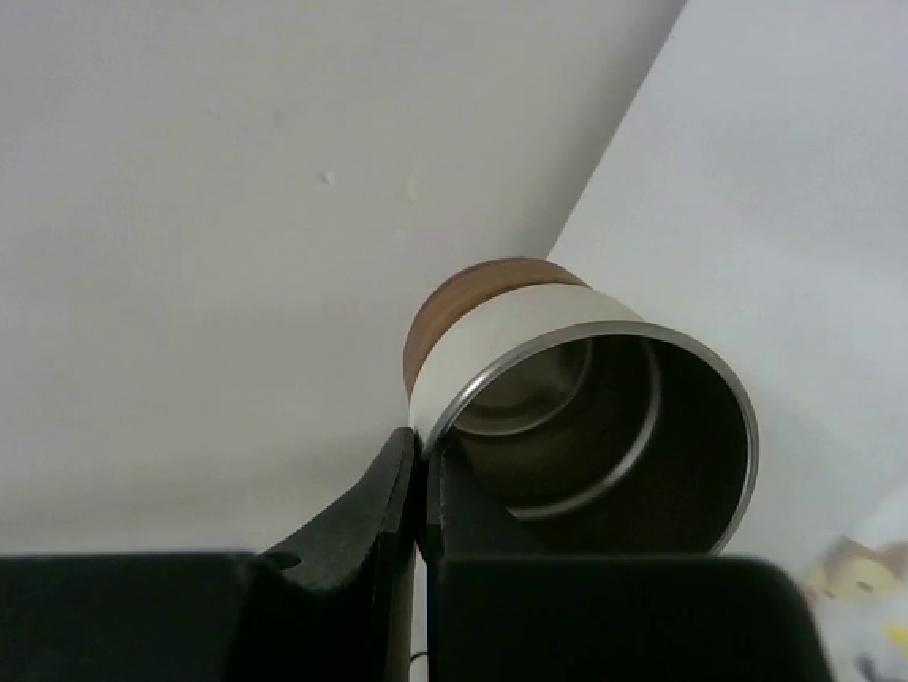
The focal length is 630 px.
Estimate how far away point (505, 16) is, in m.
0.403
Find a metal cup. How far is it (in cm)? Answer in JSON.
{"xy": [603, 424], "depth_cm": 18.5}
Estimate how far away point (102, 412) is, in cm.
48.6
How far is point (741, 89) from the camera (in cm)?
35.2
